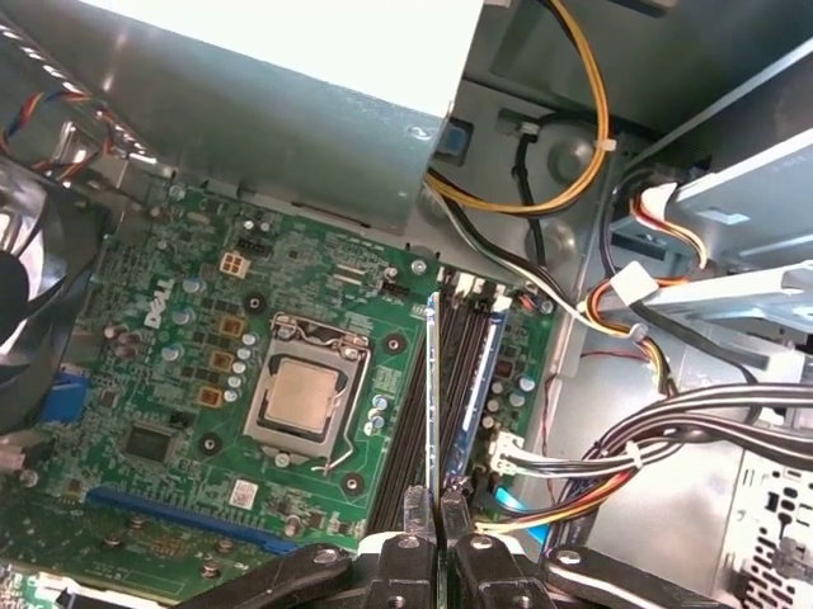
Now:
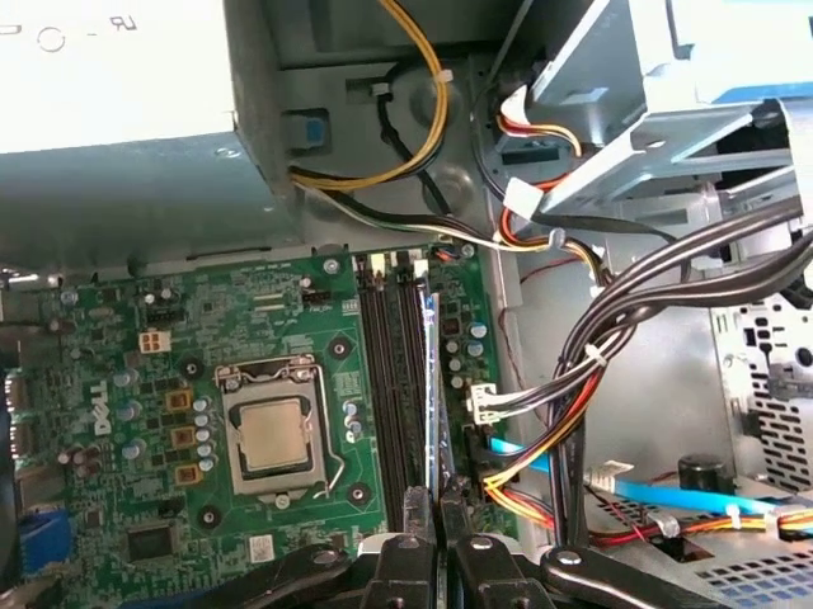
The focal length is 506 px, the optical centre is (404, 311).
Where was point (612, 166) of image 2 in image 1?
[746, 294]
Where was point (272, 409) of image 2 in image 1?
[310, 372]
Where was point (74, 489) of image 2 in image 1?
[103, 364]
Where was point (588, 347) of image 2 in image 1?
[630, 444]
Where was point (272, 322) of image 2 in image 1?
[344, 294]
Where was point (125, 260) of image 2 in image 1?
[238, 180]
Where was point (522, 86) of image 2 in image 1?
[672, 183]
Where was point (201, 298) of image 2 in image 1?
[291, 244]
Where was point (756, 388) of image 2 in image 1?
[758, 553]
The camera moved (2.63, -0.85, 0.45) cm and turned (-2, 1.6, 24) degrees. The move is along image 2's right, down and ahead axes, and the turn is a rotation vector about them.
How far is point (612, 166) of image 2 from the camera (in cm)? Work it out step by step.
In image 1: (746, 294)
Lens distortion: small
With the camera's turn undone = (746, 294) rotated by (2, -1.6, -24) degrees = (689, 144)
Shift in x = 689 − 612 = 77 px
Pixels from centre = 689 − 404 = 285 px
Depth = (focal length × move right − pixels from centre × move ahead) / shift = (506 × 2.63 − 285 × 0.45) / 77 = (1330.78 − 128.25) / 77 = 1202.53 / 77 = 15.6 cm
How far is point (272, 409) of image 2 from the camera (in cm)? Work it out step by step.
In image 1: (310, 372)
Lens distortion: small
With the camera's turn undone = (310, 372) rotated by (2, -1.6, -24) degrees = (326, 391)
Shift in x = 326 − 272 = 54 px
Pixels from centre = 326 − 404 = -78 px
Depth = (focal length × move right − pixels from centre × move ahead) / shift = (506 × 2.63 − (-78) × 0.45) / 54 = (1330.78 − (-35.1)) / 54 = 1365.88 / 54 = 25.3 cm
